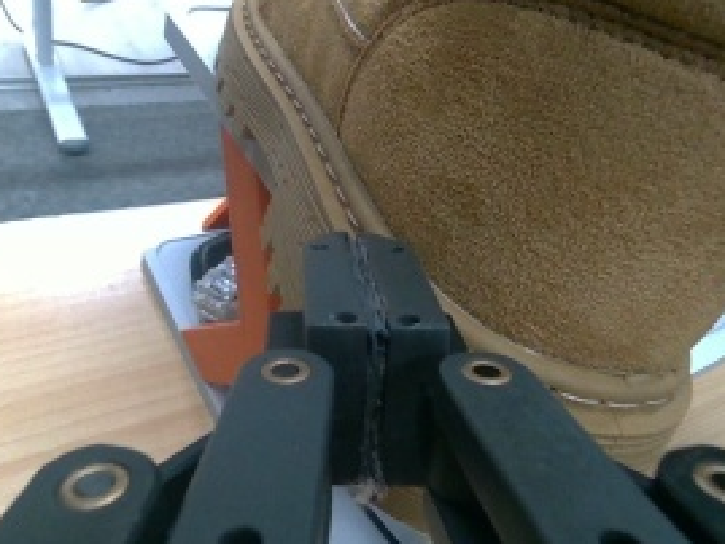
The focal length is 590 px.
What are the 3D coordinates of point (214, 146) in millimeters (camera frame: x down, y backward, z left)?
(-333, -1539, 396)

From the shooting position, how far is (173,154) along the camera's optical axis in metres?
1.459

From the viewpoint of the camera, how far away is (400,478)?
0.294 feet

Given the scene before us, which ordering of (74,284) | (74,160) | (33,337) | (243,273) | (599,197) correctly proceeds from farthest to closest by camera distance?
(74,160), (74,284), (33,337), (243,273), (599,197)

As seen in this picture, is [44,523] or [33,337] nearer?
[44,523]

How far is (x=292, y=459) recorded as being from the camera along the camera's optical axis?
60 millimetres

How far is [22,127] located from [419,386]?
5.020 feet

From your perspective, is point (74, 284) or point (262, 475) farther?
point (74, 284)

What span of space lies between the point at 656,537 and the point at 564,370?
3.63 inches

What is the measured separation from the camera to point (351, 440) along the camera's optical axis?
0.288 feet

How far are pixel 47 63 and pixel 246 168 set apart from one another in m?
1.547

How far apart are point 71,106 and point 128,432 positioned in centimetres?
134.4

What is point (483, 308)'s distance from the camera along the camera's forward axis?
0.144 metres

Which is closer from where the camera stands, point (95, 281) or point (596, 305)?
point (596, 305)

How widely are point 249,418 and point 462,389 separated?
2.7 cm

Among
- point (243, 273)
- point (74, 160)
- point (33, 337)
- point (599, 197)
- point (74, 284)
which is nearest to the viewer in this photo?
point (599, 197)

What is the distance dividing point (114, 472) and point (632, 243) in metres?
0.116

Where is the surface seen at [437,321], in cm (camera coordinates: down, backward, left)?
(0.7, -8.8, -1.1)

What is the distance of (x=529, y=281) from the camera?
0.139 m

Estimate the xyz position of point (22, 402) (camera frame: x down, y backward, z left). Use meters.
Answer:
(0.068, -0.286, 0.176)

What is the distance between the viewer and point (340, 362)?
86 millimetres

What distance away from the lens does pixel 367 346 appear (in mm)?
87

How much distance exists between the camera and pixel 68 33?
1.663 metres
